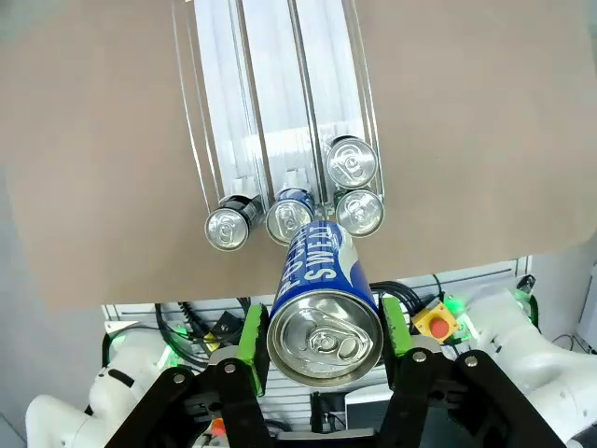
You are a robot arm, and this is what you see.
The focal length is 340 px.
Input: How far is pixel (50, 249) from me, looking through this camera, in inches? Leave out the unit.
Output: 21.9
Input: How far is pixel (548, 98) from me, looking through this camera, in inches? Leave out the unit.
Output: 16.5
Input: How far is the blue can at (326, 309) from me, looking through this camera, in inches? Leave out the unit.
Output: 5.1
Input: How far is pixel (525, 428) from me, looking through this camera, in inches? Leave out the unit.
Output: 2.6
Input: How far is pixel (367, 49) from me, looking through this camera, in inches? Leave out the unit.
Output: 16.8
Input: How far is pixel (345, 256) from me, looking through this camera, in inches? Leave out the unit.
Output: 6.8
